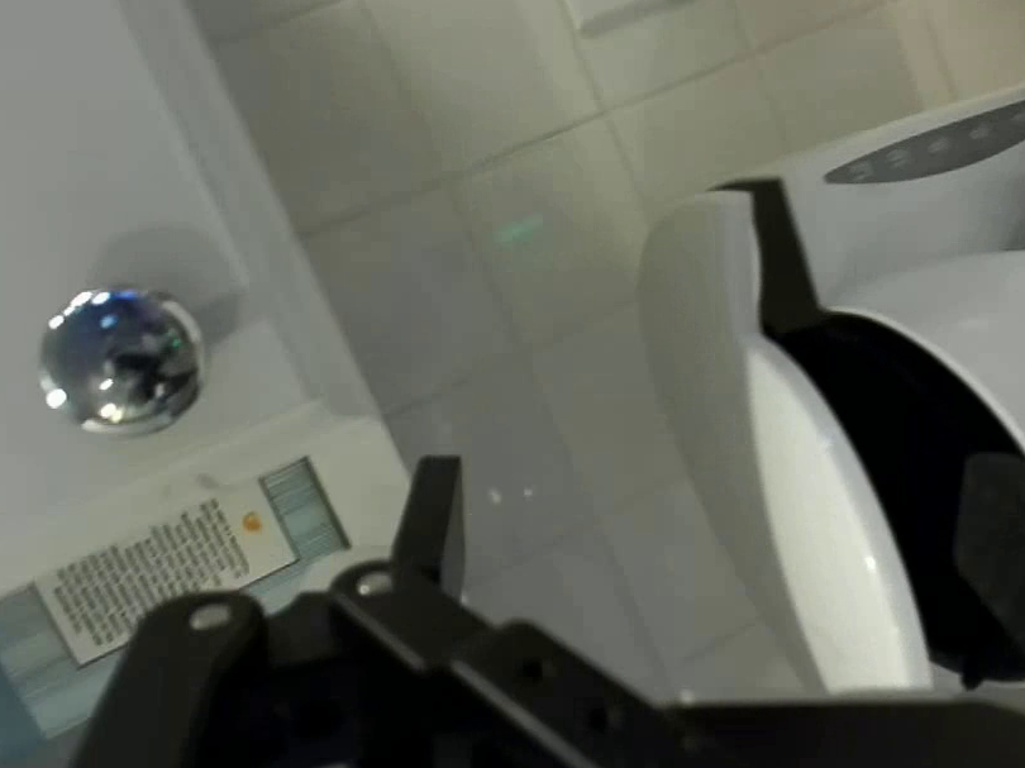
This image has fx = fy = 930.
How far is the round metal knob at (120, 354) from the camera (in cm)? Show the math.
Real size: about 2.9 cm
Edge pixels: (120, 289), (120, 434)
Size in pixels = 434 - 289 = 145 px
Distance from the camera = focal length * real size / size in pixels = 930 * 2.9 / 145 = 18.6 cm
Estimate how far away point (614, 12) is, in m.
0.57
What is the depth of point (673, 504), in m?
0.58
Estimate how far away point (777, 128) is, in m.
0.60
